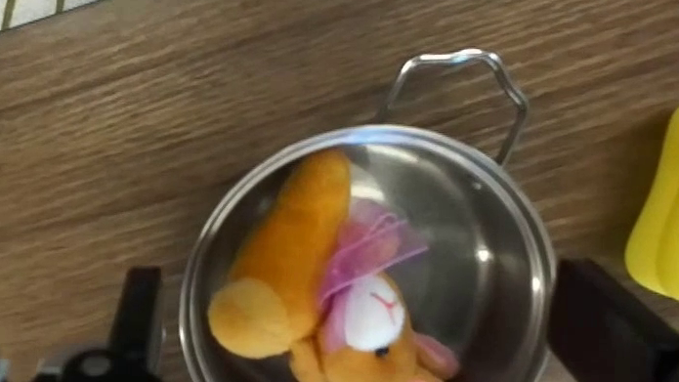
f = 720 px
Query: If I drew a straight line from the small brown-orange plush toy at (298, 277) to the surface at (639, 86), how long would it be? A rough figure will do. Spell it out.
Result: Eleven centimetres.
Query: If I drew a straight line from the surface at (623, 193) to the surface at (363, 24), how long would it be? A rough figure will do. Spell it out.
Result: Nine centimetres.
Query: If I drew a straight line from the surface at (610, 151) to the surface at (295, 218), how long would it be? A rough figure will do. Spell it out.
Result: Ten centimetres.
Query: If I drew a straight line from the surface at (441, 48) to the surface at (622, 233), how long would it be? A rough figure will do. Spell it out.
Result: Eight centimetres.
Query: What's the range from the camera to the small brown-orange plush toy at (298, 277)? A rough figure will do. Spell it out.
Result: Seventeen centimetres.
